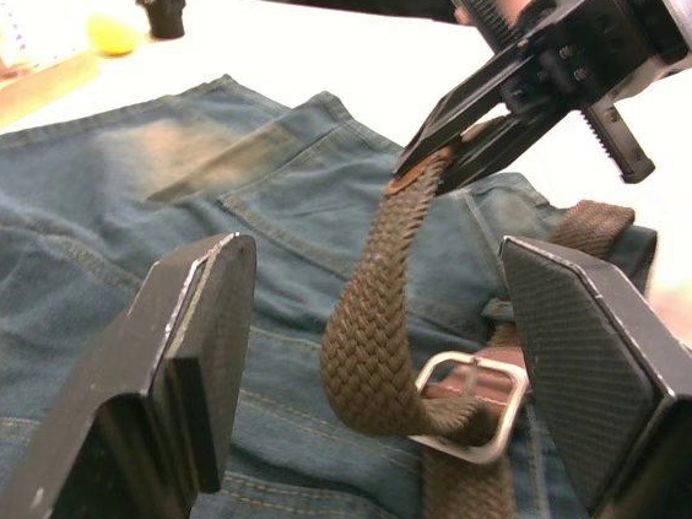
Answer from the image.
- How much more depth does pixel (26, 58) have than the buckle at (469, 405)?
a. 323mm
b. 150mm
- a
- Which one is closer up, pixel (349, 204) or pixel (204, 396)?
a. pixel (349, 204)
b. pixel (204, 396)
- b
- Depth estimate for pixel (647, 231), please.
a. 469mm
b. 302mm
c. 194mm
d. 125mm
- b
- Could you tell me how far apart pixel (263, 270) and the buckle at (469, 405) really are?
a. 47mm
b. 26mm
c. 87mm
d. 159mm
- d
